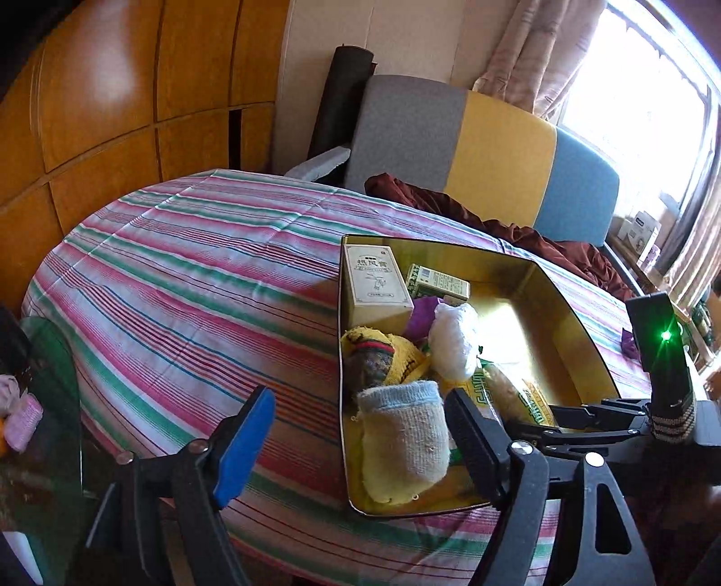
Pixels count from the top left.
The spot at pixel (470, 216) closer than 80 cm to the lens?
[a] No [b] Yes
[b] Yes
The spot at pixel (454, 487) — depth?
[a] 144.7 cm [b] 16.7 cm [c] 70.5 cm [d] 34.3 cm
[b] 16.7 cm
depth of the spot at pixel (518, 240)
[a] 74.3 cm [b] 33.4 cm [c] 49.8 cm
[c] 49.8 cm
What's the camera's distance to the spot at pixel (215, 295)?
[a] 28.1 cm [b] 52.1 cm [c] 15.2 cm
[a] 28.1 cm
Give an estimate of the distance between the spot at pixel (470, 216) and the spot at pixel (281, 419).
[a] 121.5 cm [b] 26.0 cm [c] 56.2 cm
[c] 56.2 cm
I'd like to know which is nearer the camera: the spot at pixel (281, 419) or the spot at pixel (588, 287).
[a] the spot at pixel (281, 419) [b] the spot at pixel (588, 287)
[a] the spot at pixel (281, 419)
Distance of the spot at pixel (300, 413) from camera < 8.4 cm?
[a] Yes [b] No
[b] No
